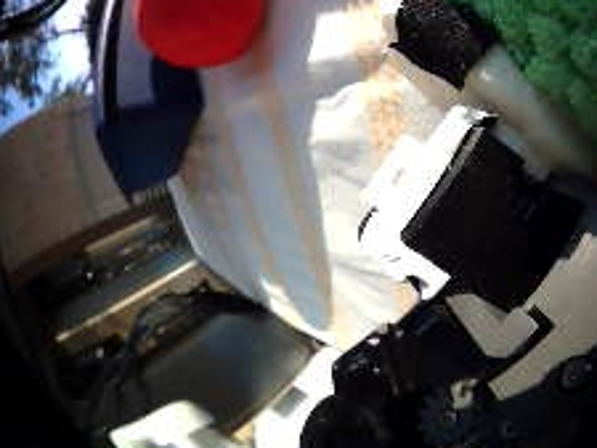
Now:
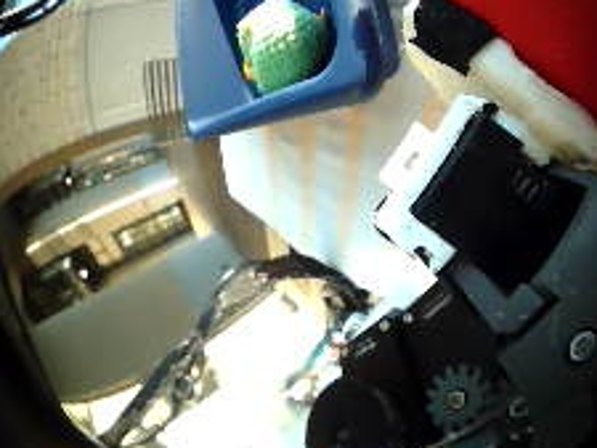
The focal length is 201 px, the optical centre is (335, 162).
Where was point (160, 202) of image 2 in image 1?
[181, 285]
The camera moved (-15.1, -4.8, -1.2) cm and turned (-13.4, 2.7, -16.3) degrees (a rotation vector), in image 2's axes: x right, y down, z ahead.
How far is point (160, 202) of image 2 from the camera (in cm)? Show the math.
Match in image 1: (181, 285)
Lens distortion: too large to triangulate
Depth by eye ≈ 311.4 cm
